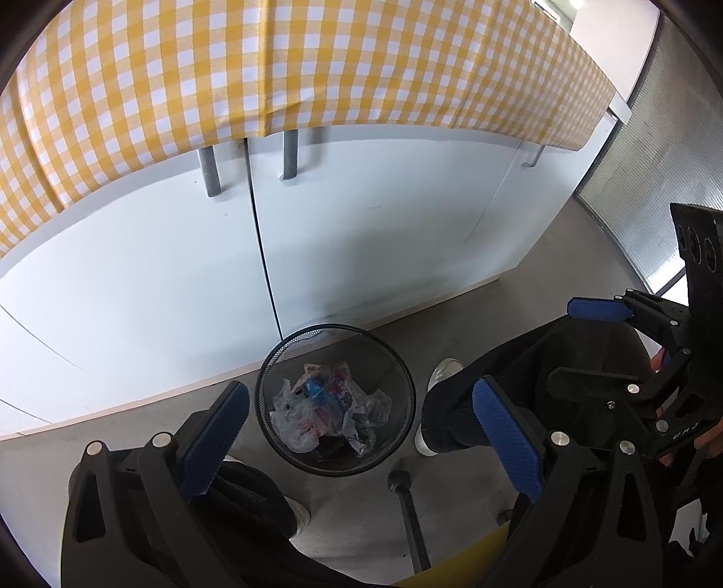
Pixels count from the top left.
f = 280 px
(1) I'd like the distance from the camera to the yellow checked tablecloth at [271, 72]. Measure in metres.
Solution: 0.139 m.
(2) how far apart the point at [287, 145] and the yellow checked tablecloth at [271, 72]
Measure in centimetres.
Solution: 8.4 cm.
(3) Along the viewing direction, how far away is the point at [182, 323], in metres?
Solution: 0.377 m.
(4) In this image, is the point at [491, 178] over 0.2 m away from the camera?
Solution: Yes.
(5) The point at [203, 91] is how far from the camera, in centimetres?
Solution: 12.6 cm.
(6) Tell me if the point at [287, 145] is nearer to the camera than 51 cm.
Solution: Yes.
